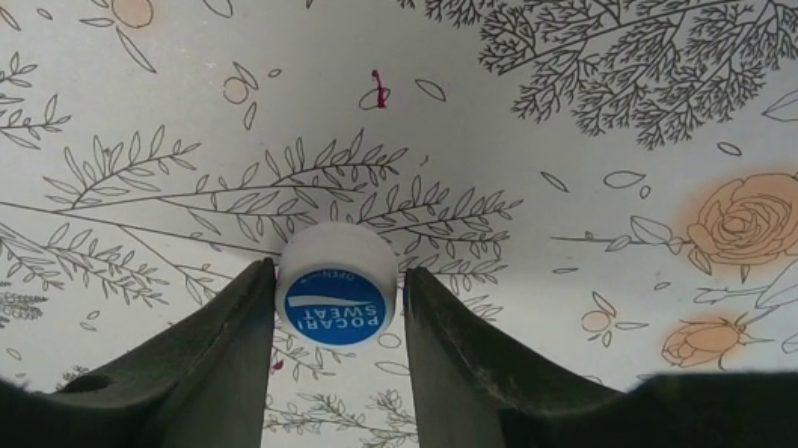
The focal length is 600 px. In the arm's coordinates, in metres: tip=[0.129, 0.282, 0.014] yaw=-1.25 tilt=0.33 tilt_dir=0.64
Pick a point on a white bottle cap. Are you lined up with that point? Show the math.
White bottle cap: at (337, 287)
Going straight down, the gripper lands at: (338, 276)
Offset right in the image: about 0.001 m
Offset up in the image: about 0.006 m
Image right, in the arm's axes = (cos(yaw), sin(yaw)) = (cos(-1.25), sin(-1.25)) = (0.315, -0.949)
Image up, in the arm's axes = (-sin(yaw), cos(yaw)) = (0.949, 0.315)
Move = offset right * image right + offset up * image up = 0.001 * (0.315, -0.949) + 0.006 * (0.949, 0.315) = (0.006, 0.001) m
New position = tip + move = (0.129, 0.282) + (0.006, 0.001) = (0.135, 0.283) m
Length of the move = sqrt(0.006^2 + 0.001^2) = 0.006 m
Lined up (within 0.02 m)? 0.006 < 0.02, so yes
